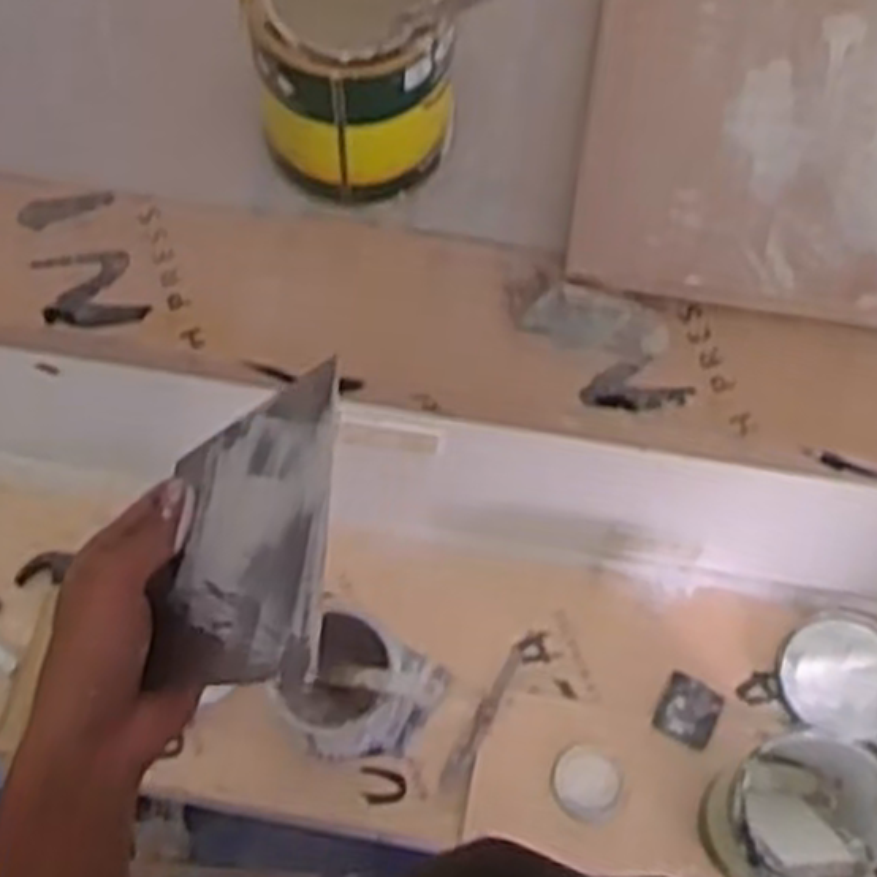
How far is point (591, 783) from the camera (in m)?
1.64
